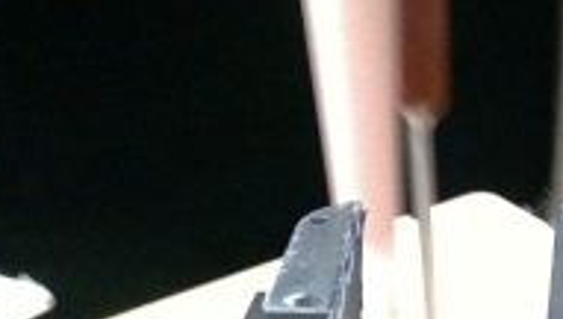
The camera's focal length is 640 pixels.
Query: i need the depth for the spot seen at x=352, y=45
Result: 0.17 m.
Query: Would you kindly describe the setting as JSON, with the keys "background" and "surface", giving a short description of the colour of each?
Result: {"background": "black", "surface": "pale cream"}
Query: how far the spot at pixel x=549, y=25 from the spot seen at x=352, y=45
Result: 1.43 m.
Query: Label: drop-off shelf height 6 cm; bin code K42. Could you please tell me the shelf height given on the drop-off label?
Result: 6 cm
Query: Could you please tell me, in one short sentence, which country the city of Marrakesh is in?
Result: Marrakesh is in Morocco.
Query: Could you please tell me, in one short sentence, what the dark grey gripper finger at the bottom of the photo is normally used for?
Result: It is normally used for gripping and holding objects.
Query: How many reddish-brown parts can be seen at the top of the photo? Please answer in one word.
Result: One
